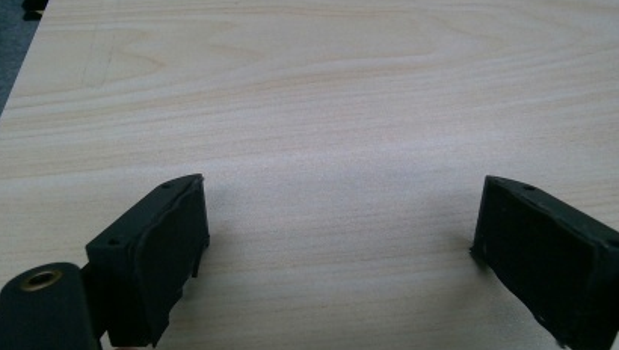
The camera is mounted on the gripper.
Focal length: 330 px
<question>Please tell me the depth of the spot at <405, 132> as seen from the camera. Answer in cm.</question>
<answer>12.2cm</answer>
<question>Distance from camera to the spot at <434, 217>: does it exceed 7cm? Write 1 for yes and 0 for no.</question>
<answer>1</answer>
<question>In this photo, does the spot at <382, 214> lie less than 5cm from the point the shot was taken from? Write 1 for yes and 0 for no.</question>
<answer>0</answer>
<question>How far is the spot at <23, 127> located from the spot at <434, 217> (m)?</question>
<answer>0.156m</answer>
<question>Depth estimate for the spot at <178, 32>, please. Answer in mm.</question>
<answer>150mm</answer>
